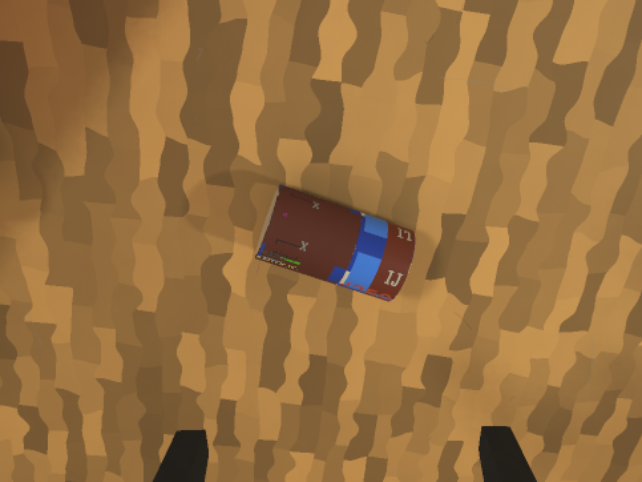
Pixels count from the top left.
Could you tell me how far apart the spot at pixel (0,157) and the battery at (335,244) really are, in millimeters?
about 148 mm
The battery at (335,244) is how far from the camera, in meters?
about 0.262 m
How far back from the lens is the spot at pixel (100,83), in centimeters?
about 26.4 cm
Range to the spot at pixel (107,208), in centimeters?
about 29.3 cm
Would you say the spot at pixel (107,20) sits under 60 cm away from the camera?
yes
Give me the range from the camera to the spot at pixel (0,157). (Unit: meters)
about 0.282 m
